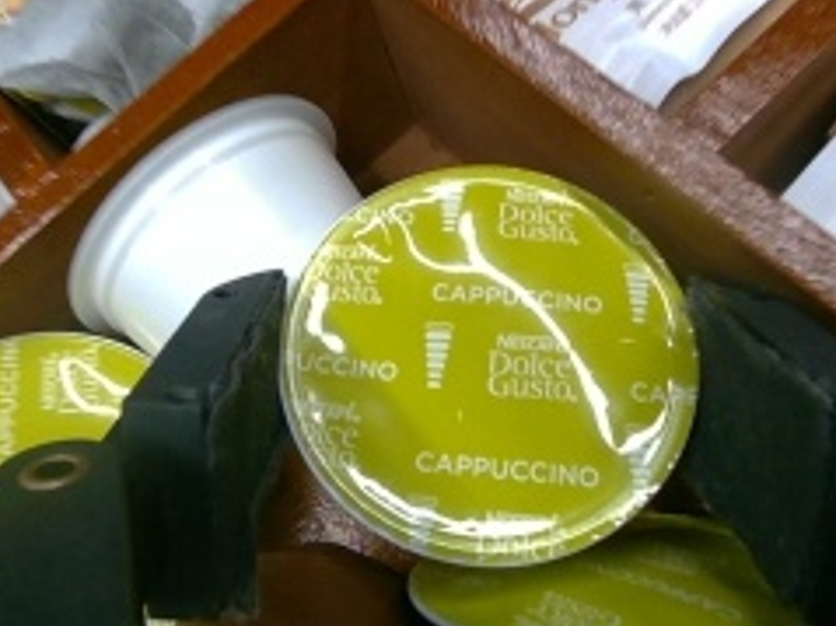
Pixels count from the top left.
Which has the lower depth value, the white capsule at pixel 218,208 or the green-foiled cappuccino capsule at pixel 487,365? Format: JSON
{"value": "green-foiled cappuccino capsule"}
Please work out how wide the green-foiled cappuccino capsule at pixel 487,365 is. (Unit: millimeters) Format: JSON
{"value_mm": 45}
